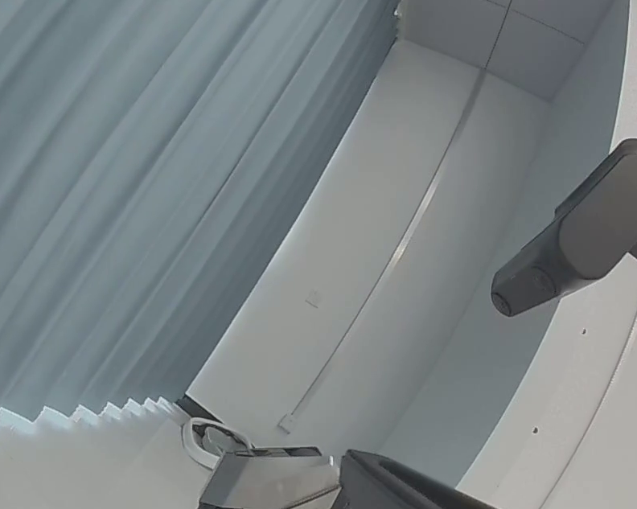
From where this photo was taken, how far away is the spot at x=282, y=373 in metres? Answer: I'd estimate 2.38 m.
At what distance from the camera does the spot at x=254, y=399 appear in metres? Answer: Depth: 2.35 m.
Estimate the distance between the camera and the spot at x=62, y=473. Measure in metres. Answer: About 0.96 m from the camera.
Given the spot at x=296, y=84 and the spot at x=100, y=242, return the one farther from the camera. Answer: It would be the spot at x=296, y=84.
Looking at this photo, what's the depth of the spot at x=131, y=215 in metres? Answer: 1.04 m.
how far away is the spot at x=314, y=350 from the camera in this shot
Measure in metres. Answer: Depth: 2.41 m.
